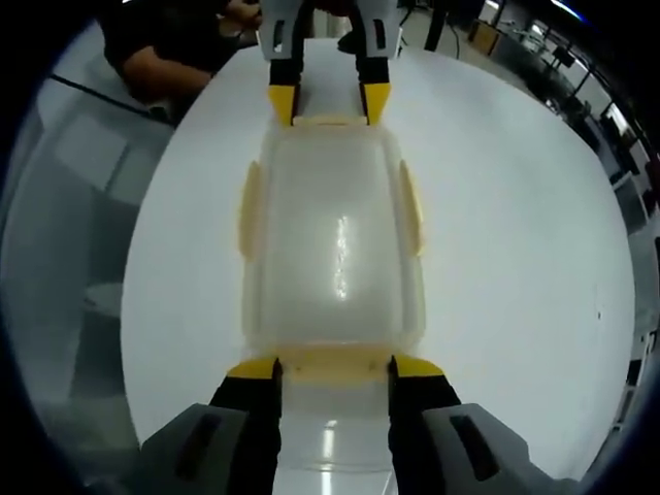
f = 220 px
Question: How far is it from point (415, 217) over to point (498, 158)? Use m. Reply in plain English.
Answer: Close to 0.154 m.

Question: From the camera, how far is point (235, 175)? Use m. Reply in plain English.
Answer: Roughly 0.158 m.

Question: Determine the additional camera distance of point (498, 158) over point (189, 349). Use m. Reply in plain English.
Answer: Around 0.053 m, I think.

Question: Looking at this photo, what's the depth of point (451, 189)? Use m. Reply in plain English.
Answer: Roughly 0.156 m.

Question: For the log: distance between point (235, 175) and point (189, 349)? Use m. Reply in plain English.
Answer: Close to 0.139 m.

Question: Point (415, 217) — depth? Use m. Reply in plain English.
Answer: Maybe 0.138 m.

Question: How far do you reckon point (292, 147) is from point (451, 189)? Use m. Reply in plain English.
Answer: approx 0.134 m

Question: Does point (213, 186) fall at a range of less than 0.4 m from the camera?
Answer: Yes.

